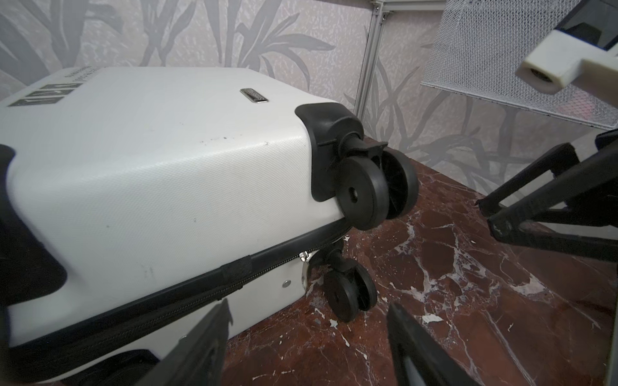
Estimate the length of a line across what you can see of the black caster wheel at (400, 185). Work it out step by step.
Physical size ≈ 4.7 cm
Endpoints: (397, 151), (403, 214)
Size in pixels = √((403 − 397)² + (214 − 151)²) = 63 px
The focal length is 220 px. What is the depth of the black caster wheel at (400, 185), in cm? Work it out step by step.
Distance from the camera = focal length × physical size ÷ size in pixels = 220 × 4.7 ÷ 63 = 16.4 cm
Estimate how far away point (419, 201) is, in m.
0.500
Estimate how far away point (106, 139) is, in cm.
12.1
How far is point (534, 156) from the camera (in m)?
0.513
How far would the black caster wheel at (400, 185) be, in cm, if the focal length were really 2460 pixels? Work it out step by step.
Distance from the camera = focal length × physical size ÷ size in pixels = 2460 × 4.7 ÷ 63 = 183.5 cm
